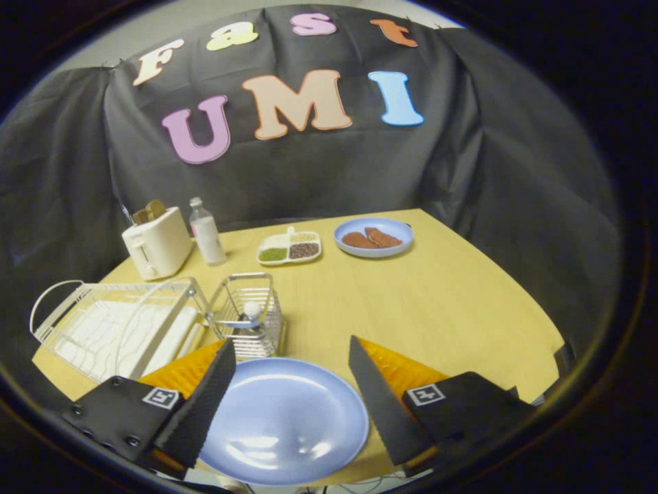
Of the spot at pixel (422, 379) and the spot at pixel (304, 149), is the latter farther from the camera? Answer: yes
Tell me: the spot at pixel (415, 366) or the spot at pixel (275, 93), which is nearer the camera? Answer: spot at pixel (415, 366)
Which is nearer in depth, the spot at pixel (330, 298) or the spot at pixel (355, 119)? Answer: spot at pixel (330, 298)
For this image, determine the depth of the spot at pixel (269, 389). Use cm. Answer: 22.5
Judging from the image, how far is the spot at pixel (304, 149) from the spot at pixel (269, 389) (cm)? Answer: 78.6
